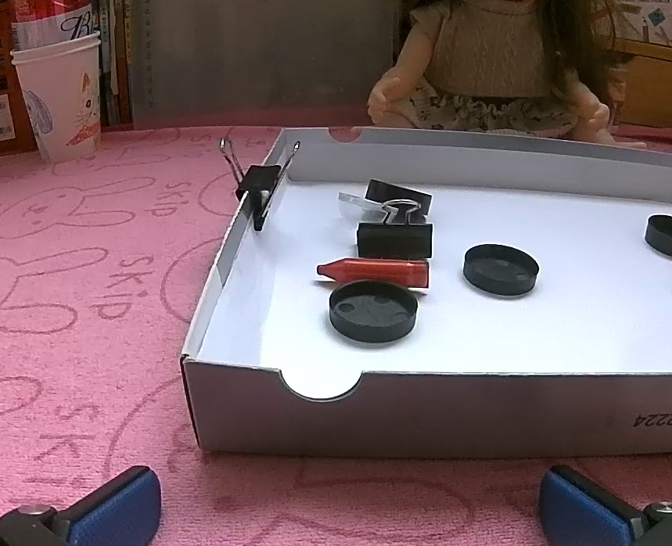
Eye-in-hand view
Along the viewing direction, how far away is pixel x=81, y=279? about 26.4 cm
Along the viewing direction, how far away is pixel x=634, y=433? about 15.6 cm
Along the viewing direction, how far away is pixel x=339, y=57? about 48.7 cm
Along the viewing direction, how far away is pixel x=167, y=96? about 48.5 cm
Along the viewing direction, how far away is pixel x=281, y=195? about 32.8 cm
